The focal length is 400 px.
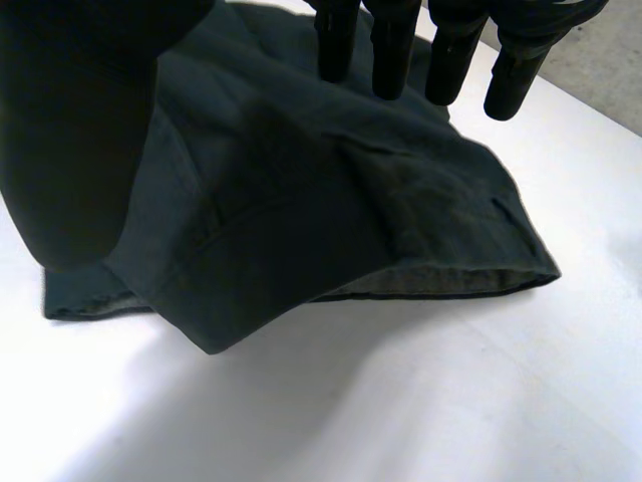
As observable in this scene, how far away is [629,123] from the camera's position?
595 millimetres

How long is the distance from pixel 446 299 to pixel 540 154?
267 millimetres

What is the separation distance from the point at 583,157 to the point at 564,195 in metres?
0.11

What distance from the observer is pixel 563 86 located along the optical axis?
24.51 inches

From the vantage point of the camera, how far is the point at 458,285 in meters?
0.27

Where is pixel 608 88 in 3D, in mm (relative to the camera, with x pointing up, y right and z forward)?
(225, 439, 591)

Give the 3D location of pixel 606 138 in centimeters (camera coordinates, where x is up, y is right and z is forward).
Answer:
(13.5, 39.1, 53.0)

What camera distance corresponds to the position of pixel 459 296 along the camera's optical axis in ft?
0.89

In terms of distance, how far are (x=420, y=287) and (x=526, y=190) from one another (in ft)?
0.64

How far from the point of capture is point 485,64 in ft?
1.84

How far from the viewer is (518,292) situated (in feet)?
0.94

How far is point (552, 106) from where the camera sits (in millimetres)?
543

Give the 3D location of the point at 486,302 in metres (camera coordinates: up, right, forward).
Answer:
(-0.045, 0.118, 0.275)

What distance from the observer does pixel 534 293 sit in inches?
11.40

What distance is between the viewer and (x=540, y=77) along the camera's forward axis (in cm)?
61.9
